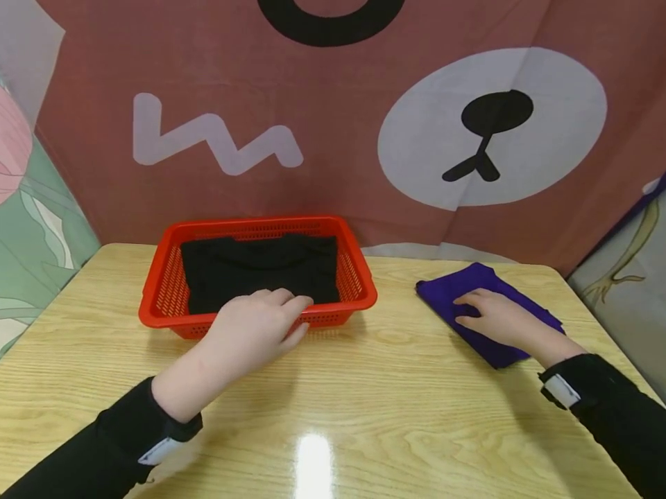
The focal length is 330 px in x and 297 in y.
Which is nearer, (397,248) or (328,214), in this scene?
(328,214)

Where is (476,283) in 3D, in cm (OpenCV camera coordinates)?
(28.0, 7.5, 66.9)

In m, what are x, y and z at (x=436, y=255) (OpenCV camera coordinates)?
(0.222, 0.014, 0.732)

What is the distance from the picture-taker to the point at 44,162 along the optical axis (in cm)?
51.3

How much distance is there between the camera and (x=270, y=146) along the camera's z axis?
0.544 m

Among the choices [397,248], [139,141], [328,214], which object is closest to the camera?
[139,141]

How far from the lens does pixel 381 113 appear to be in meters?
0.513

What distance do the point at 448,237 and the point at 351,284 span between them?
252 mm

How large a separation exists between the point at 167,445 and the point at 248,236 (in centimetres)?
43.4

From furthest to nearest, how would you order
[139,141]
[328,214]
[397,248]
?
1. [397,248]
2. [328,214]
3. [139,141]

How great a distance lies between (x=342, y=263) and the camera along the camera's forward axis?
0.618 metres

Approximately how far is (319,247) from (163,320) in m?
0.324

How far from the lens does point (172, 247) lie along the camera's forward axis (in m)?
0.580

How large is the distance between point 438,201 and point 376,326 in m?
0.277

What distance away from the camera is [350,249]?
598 mm

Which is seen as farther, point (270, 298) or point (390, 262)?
point (390, 262)

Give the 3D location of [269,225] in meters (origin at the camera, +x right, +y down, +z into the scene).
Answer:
(-0.126, -0.053, 0.639)

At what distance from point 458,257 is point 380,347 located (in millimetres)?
306

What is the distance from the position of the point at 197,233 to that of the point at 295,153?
250 mm

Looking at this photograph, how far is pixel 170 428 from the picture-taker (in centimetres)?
27.0

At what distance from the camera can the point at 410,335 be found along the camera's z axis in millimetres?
578

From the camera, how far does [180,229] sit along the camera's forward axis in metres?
0.591

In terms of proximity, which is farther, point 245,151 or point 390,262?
point 390,262
